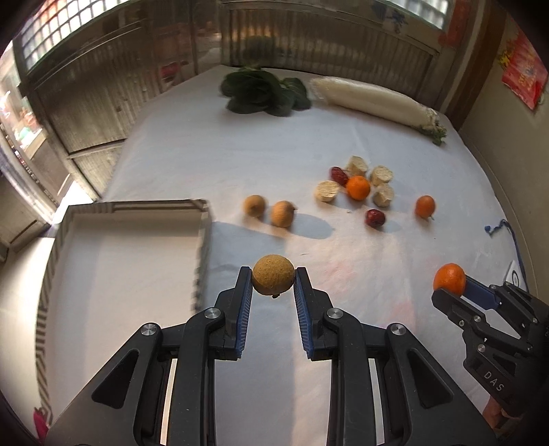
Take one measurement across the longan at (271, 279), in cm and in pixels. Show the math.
Actual size ≈ 2.4 cm
Endpoints: (267, 295), (278, 255)
Size in the image = √((278 − 267)² + (295 − 255)²) = 41 px
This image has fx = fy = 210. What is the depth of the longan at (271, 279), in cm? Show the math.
Depth = focal length × actual size ÷ size in the image = 210 × 2.4 ÷ 41 = 12.3 cm
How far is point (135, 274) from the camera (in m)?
0.192
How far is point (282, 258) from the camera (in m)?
0.121
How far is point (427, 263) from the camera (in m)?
0.216
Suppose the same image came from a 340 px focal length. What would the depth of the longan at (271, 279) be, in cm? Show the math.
Depth = focal length × actual size ÷ size in the image = 340 × 2.4 ÷ 41 = 19.9 cm
